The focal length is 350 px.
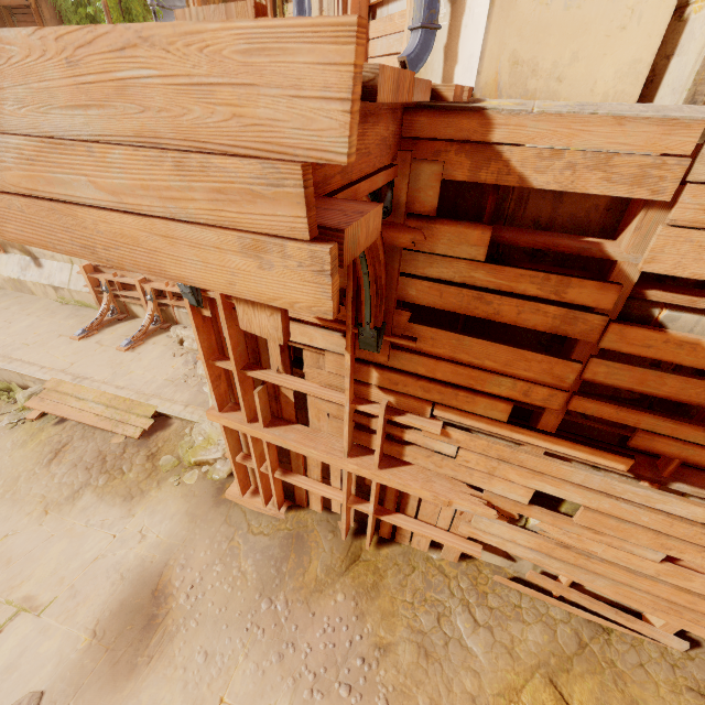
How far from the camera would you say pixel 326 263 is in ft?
2.89

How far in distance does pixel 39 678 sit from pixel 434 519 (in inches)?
170

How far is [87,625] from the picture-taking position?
396cm

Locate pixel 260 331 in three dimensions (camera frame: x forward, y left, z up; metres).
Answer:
(1.17, 0.30, 0.07)

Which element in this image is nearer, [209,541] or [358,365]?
[358,365]

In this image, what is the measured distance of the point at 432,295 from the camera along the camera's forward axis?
2344 mm

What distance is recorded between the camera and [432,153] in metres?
1.90

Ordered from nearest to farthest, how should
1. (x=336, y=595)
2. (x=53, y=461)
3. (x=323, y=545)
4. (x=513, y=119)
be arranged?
(x=513, y=119), (x=336, y=595), (x=323, y=545), (x=53, y=461)

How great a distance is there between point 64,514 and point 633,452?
23.9ft

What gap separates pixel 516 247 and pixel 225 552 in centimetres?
480

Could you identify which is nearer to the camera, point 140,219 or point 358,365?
point 140,219

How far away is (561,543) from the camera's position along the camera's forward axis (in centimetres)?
321

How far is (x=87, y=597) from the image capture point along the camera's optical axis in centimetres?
424

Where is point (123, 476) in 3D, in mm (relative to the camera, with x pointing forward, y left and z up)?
(5883, 3815, -2068)

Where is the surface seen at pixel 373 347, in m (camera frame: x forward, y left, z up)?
(2.63, -0.16, 0.04)

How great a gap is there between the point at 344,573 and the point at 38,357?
8557 mm

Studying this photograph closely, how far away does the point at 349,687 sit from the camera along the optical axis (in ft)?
11.1

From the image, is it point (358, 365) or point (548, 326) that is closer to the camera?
point (548, 326)

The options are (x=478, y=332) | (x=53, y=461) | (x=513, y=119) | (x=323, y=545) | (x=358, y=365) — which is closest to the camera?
(x=513, y=119)

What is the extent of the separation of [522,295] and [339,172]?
1.49 m

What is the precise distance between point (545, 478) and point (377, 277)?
6.97ft

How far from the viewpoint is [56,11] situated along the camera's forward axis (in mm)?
10938

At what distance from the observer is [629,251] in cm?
184
